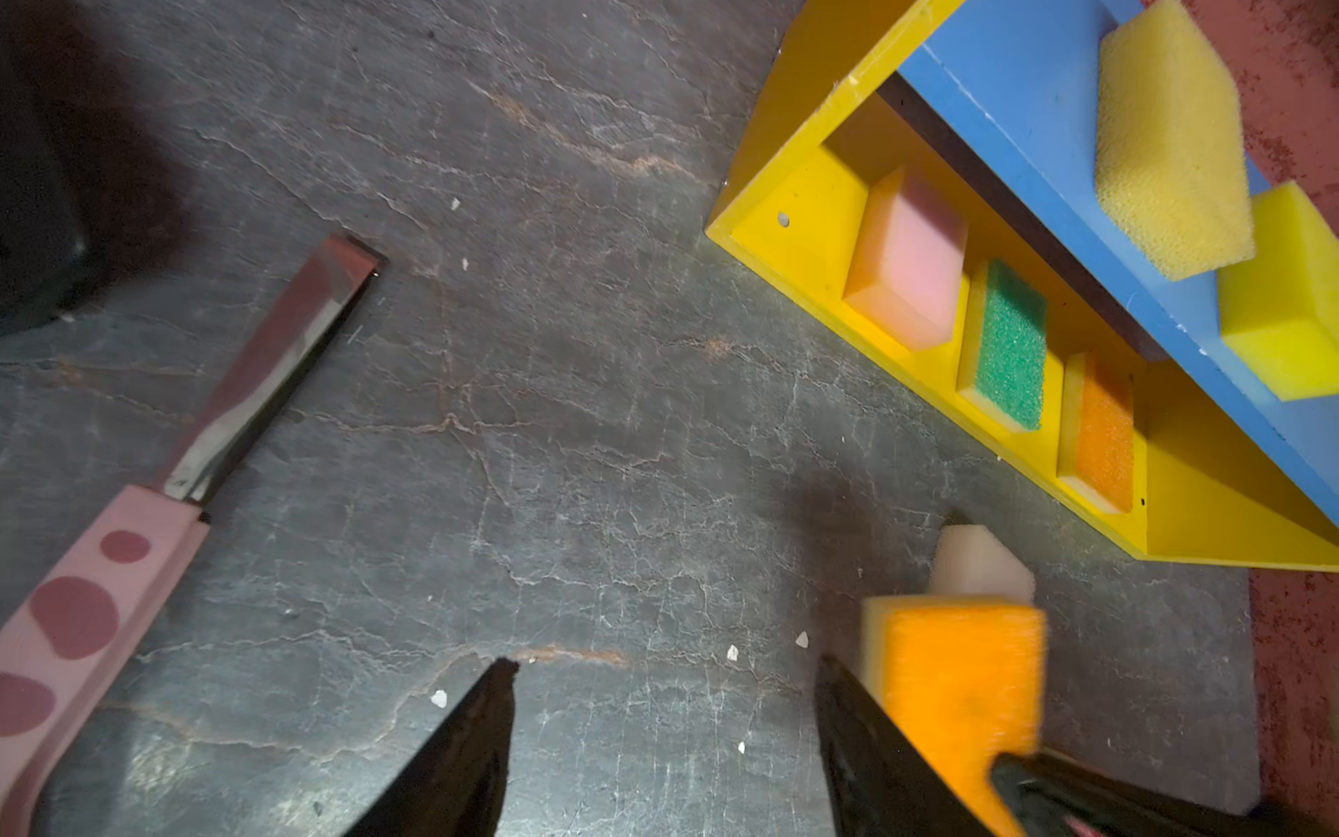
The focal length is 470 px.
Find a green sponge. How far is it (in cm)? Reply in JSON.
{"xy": [1001, 370], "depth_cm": 35.1}
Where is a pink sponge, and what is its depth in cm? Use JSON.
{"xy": [904, 280], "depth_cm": 30.4}
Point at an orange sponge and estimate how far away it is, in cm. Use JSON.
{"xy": [955, 655], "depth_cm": 18.4}
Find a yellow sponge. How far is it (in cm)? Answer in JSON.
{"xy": [1174, 196], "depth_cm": 19.6}
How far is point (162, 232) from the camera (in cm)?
18.3
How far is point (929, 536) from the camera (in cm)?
33.5
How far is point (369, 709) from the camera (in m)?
0.185
